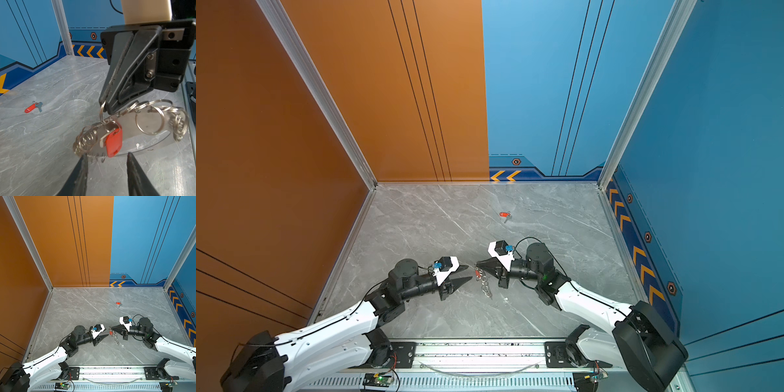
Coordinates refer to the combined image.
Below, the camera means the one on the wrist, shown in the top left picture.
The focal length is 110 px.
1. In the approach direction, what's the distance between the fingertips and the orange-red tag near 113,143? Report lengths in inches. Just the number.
0.6
